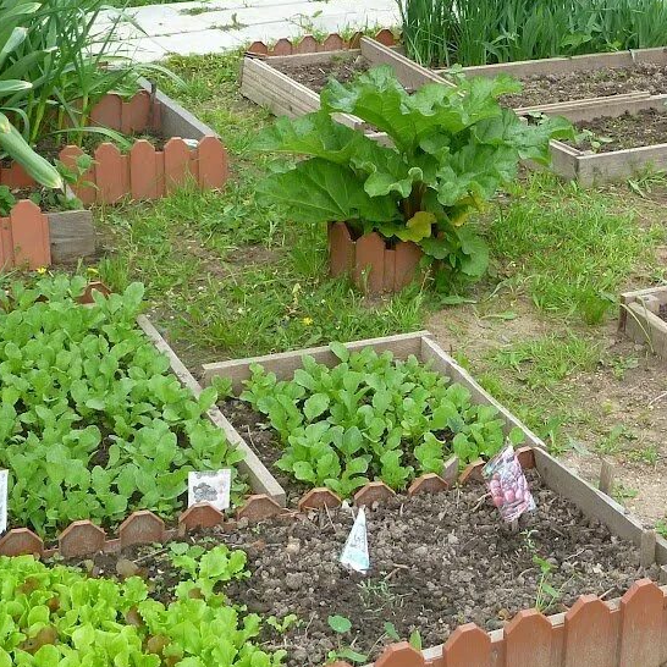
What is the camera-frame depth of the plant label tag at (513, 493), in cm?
316.6
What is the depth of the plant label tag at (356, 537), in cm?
300.8
